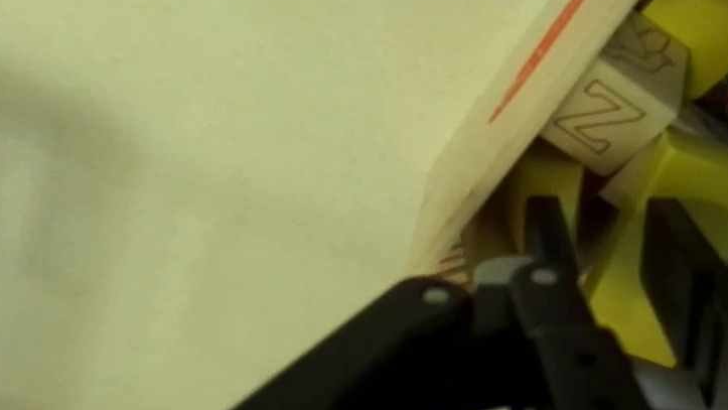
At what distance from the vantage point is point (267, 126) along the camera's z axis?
0.23 meters

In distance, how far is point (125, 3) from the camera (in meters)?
0.22

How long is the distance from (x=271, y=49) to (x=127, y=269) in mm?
98

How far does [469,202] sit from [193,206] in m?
0.11

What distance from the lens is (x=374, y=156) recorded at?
0.23m

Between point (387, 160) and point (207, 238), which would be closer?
point (387, 160)

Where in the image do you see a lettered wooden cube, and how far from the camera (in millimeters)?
[607, 113], 175 millimeters

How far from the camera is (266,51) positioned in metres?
0.22

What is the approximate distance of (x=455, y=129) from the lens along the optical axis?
0.729 ft

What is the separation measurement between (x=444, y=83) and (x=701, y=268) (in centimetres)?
10.8

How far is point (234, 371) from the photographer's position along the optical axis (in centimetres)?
28.2

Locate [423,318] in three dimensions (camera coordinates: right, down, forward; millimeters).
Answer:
(9, 17, 113)

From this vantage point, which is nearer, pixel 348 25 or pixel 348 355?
pixel 348 355

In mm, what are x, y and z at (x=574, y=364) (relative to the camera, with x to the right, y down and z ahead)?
(27, 21, 94)

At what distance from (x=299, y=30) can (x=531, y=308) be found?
13.0 centimetres

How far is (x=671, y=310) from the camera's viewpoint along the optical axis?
14.1 centimetres

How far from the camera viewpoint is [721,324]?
0.367 ft

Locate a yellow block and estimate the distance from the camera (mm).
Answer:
[708,173], 166 mm

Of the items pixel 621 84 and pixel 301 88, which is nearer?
pixel 621 84
